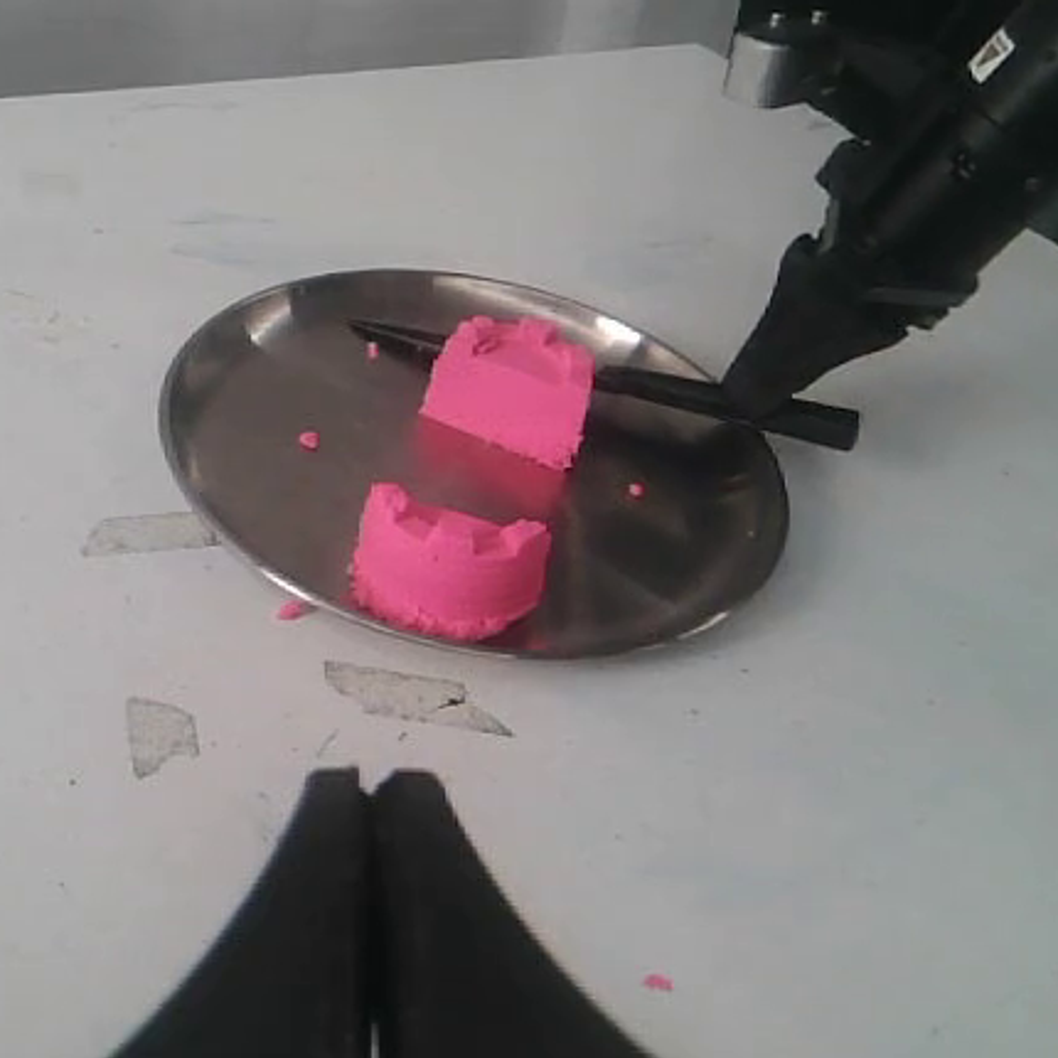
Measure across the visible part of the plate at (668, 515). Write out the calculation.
True span ≈ 25.4 cm
Edge pixels: (160, 419), (786, 508)
Apparent span = √((786 - 160)² + (508 - 419)²) = 632 px
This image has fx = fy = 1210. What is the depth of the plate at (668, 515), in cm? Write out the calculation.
Depth = focal length · true span / apparent span = 1210 · 25.4 / 632 = 48.6 cm
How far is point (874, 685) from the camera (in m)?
0.441
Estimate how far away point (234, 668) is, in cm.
40.6
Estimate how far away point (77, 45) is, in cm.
78.7
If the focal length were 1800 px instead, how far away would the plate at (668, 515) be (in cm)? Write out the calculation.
Depth = focal length · true span / apparent span = 1800 · 25.4 / 632 = 72.3 cm
